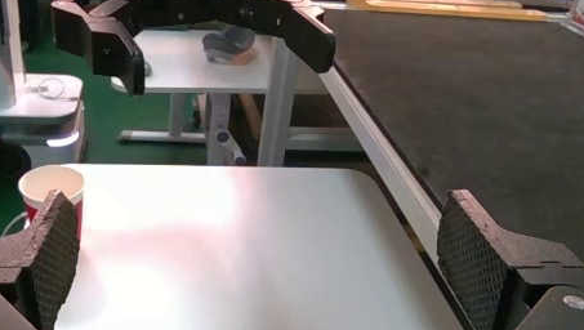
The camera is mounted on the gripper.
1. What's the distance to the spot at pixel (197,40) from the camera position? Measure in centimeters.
Approximately 158.1 cm.
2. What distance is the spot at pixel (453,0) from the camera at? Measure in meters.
That's 1.206 m.
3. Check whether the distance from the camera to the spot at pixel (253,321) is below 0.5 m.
nope
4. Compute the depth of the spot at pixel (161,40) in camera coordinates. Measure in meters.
I'd say 1.557 m.
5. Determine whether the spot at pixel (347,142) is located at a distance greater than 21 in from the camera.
yep
